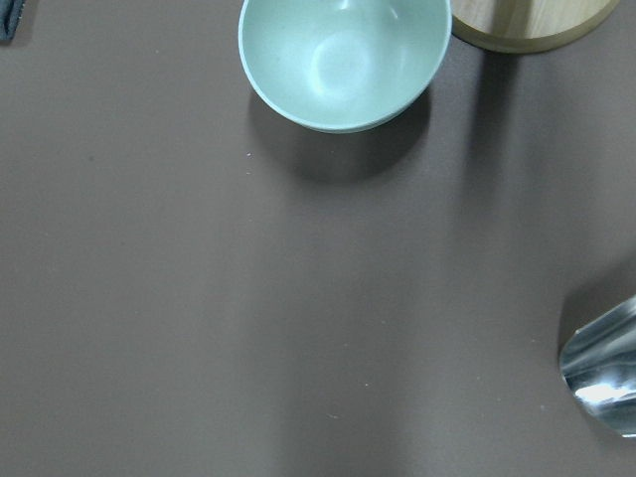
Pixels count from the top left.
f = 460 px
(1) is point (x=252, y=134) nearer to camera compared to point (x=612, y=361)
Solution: no
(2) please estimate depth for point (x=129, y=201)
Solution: 0.364 metres
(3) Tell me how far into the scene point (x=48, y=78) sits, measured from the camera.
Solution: 0.387 metres
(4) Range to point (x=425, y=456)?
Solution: 0.311 metres
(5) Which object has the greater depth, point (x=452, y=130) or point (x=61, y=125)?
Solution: point (x=61, y=125)
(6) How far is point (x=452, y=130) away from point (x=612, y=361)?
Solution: 0.182 metres
